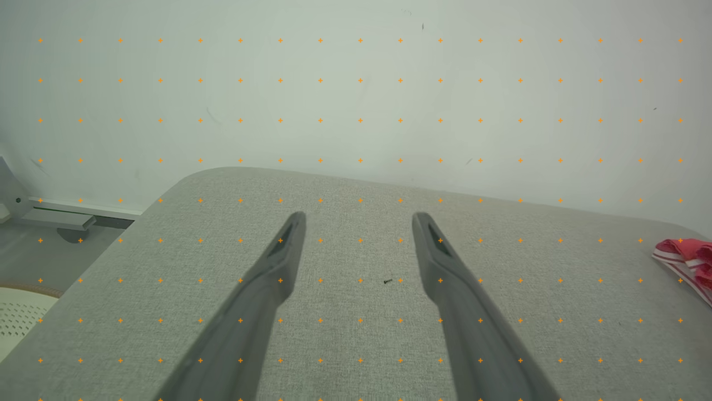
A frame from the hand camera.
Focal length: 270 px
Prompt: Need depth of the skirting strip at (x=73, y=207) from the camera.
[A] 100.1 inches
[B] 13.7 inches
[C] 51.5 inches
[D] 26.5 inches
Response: D

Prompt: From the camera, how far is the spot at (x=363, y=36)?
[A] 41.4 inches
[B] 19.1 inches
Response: B

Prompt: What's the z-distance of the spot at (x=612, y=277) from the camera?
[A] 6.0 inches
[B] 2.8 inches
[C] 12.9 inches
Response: C

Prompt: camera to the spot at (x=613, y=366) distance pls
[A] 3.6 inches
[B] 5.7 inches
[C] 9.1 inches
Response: C

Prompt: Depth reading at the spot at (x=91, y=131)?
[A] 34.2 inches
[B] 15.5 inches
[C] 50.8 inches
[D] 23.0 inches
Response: D

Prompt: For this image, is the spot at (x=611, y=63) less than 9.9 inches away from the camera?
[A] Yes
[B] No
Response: B

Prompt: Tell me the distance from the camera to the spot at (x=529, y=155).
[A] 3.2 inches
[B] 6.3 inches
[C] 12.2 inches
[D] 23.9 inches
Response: D

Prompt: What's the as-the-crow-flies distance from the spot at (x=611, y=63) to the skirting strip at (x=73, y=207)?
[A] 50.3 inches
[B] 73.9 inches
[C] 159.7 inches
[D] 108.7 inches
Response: A

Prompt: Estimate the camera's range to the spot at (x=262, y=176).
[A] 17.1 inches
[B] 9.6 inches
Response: A

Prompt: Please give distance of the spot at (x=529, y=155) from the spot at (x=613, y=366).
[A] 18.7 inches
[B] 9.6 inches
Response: A

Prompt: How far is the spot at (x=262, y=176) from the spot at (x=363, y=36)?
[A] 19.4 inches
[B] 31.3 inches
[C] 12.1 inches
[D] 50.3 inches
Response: C

